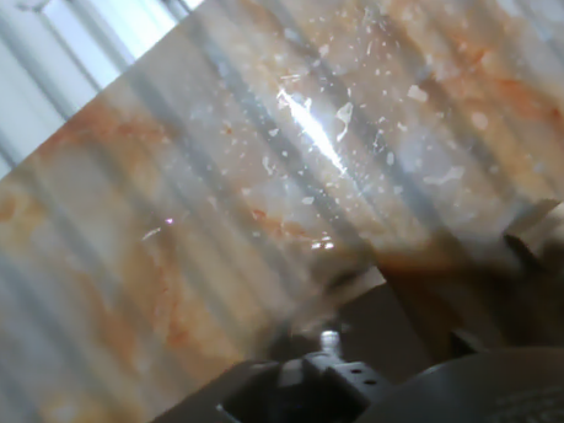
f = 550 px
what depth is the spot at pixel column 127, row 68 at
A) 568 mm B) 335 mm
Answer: B) 335 mm
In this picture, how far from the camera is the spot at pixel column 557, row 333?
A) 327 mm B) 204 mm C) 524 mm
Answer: A) 327 mm
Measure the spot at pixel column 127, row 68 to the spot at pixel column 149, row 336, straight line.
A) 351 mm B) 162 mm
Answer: B) 162 mm
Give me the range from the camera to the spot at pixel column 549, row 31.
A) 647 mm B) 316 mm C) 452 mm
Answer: B) 316 mm
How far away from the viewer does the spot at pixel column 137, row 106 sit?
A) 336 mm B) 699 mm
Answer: A) 336 mm
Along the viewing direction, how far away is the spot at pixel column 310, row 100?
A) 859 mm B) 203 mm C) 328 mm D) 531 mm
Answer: C) 328 mm
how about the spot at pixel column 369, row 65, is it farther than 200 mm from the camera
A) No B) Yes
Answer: B) Yes
